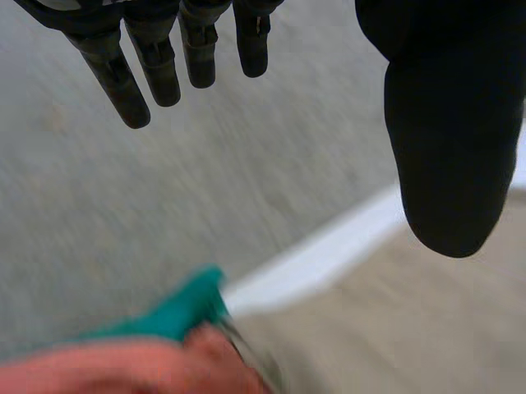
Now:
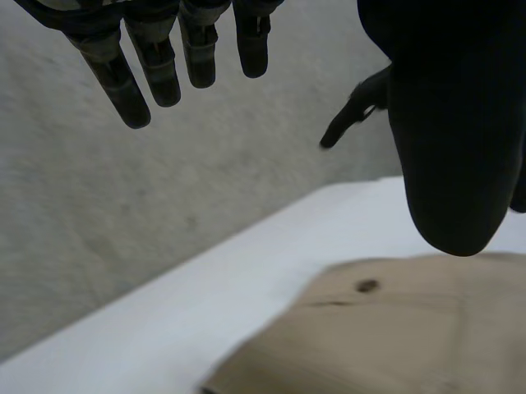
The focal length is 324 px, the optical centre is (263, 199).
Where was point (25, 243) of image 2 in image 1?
[224, 201]
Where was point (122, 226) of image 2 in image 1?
[294, 183]
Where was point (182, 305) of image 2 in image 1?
[373, 252]
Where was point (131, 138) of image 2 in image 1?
[295, 99]
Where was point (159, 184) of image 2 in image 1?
[321, 141]
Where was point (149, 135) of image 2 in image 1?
[310, 95]
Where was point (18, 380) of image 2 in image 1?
[244, 309]
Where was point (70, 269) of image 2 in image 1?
[258, 223]
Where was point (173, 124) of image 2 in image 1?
[330, 80]
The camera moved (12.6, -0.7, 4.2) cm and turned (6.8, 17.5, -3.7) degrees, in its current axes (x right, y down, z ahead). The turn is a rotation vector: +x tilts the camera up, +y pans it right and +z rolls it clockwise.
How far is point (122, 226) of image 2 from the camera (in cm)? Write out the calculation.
Same point in image 1: (294, 183)
Lens distortion: small
With the camera's turn undone = (294, 183) rotated by (-6.8, -17.5, 3.7) degrees = (194, 221)
Parallax in x = 194 - 122 = 72 px
Pixels from centre = 194 - 263 = -69 px
Depth = (focal length * move right - pixels from centre * move ahead) / parallax = (324 * 12.6 - (-69) * 4.2) / 72 = (4082.4 - (-289.8)) / 72 = 4372.2 / 72 = 60.7 cm
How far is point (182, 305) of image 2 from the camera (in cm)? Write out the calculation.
Same point in image 1: (373, 252)
Lens distortion: small
With the camera's turn undone = (373, 252) rotated by (-6.8, -17.5, 3.7) degrees = (267, 293)
Parallax in x = 267 - 182 = 85 px
Pixels from centre = 267 - 263 = 4 px
Depth = (focal length * move right - pixels from centre * move ahead) / parallax = (324 * 12.6 - 4 * 4.2) / 85 = (4082.4 - 16.8) / 85 = 4065.6 / 85 = 47.8 cm
